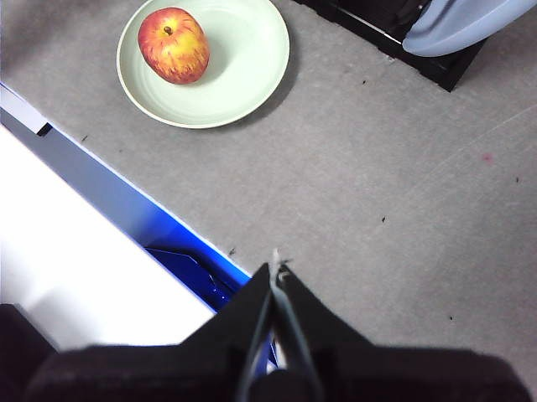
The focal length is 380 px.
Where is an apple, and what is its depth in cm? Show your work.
Pixel: (172, 44)
Opposite edges: (146, 61), (203, 32)
Apparent size = √((203 − 146)² + (61 − 32)²) = 64 px
Real size ≈ 6.7 cm
Distance from the camera = focal length × real size ÷ apparent size = 380 × 6.7 ÷ 64 = 39.8 cm
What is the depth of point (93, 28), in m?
0.48
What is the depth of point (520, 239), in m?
0.39
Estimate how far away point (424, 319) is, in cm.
37.0
